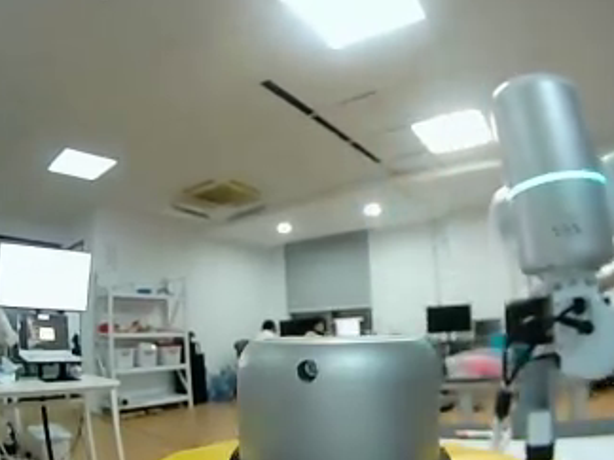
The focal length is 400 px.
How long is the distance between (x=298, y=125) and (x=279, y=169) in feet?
2.978

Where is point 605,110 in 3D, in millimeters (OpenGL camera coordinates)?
(2525, 1133, -2671)

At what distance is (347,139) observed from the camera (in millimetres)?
3539

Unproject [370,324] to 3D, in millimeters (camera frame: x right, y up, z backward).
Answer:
(905, -1359, -5604)

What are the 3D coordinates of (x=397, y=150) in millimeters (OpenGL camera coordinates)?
(853, 781, -3766)

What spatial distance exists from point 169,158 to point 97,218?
1848mm

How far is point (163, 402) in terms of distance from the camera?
4.423 metres

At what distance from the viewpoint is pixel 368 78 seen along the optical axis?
2674mm

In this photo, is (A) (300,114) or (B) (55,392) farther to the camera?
(A) (300,114)

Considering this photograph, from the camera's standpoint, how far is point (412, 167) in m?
4.150

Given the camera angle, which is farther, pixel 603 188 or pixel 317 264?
pixel 317 264

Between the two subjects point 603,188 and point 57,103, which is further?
point 57,103

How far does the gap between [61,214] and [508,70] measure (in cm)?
539.2

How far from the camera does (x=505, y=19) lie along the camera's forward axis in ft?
6.409

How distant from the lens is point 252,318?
604.4cm

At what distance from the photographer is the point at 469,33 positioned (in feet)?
6.966

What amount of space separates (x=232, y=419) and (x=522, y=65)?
4.353 meters

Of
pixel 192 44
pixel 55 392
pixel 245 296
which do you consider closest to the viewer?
pixel 55 392

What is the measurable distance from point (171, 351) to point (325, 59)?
158.78 inches

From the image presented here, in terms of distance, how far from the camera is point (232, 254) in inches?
240.62

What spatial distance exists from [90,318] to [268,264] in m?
2.989

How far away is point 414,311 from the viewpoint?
5.416 metres

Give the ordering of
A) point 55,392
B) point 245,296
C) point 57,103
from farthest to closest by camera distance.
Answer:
point 245,296, point 57,103, point 55,392
